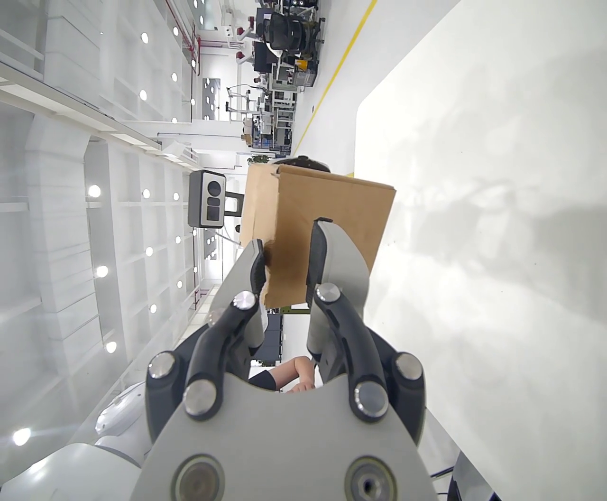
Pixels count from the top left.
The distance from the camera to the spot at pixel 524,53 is 0.197 meters.
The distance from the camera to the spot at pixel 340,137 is 2.054 meters.
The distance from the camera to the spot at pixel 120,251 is 4.007 meters.
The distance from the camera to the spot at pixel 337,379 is 0.063 meters.
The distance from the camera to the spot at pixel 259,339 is 0.084 meters.
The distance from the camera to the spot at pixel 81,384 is 3.230 meters.
